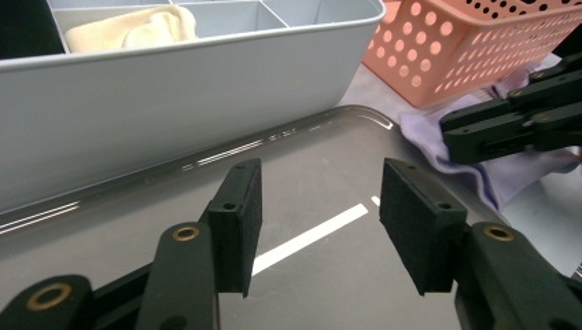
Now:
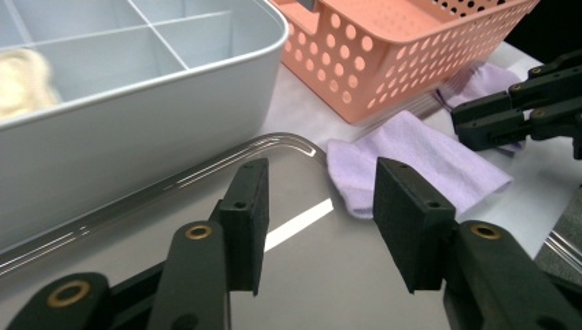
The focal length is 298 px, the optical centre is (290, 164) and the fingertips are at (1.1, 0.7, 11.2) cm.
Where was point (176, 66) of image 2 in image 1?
[277, 25]
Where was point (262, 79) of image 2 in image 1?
[353, 49]
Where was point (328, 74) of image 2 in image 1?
[400, 60]
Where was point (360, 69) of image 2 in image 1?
[435, 53]
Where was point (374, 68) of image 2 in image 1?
[449, 51]
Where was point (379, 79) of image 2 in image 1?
[452, 63]
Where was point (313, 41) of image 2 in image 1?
[388, 29]
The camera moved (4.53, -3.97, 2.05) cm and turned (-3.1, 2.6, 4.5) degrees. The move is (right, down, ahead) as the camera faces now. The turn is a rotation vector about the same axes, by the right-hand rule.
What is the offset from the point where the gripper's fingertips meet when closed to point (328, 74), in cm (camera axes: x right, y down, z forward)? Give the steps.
Same point in image 1: (400, 60)
Lens distortion: small
Corrected for the turn = (400, 60) rotated by (3.1, -2.6, -4.5) degrees = (378, 35)
Parallax in x = 378 - 328 = 50 px
Pixels from centre = 378 - 290 = 88 px
Depth = (focal length * move right - pixels from centre * move ahead) / parallax = (298 * 4.53 - 88 * 2.05) / 50 = (1349.94 - 180.4) / 50 = 1169.54 / 50 = 23.4 cm
Right of the camera = (x - centre x) * depth / focal length = (328 - 290) * 23.4 / 298 = 3.0 cm
Down from the camera = (y - centre y) * depth / focal length = (74 - 164) * 23.4 / 298 = -7.1 cm
Offset = (right, down, depth) - fingertips = (3.0, -7.1, 23.4) - (1.1, 0.7, 11.2) = (1.9, -7.8, 12.2) cm
If I closed now, would that point be between the fingertips? no
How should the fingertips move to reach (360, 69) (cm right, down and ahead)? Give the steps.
Same point in image 1: (435, 53)
Lens distortion: small
Corrected for the turn = (435, 53) rotated by (3.1, -2.6, -4.5) degrees = (412, 26)
Parallax in x = 412 - 360 = 52 px
Pixels from centre = 412 - 290 = 122 px
Depth = (focal length * move right - pixels from centre * move ahead) / parallax = (298 * 4.53 - 122 * 2.05) / 52 = (1349.94 - 250.1) / 52 = 1099.84 / 52 = 21.2 cm
Right of the camera = (x - centre x) * depth / focal length = (360 - 290) * 21.2 / 298 = 5.0 cm
Down from the camera = (y - centre y) * depth / focal length = (69 - 164) * 21.2 / 298 = -6.8 cm
Offset = (right, down, depth) - fingertips = (5.0, -6.8, 21.2) - (1.1, 0.7, 11.2) = (3.9, -7.5, 10.0) cm
If I closed now, would that point be between the fingertips? no
